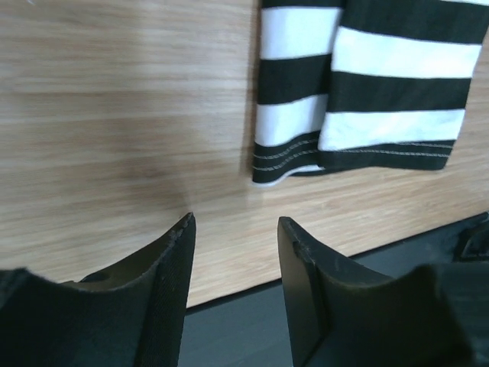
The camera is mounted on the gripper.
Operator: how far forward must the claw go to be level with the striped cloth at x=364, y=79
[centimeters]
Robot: Around 5.5 centimeters to go.
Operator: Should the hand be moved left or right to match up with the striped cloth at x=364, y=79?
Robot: Right.
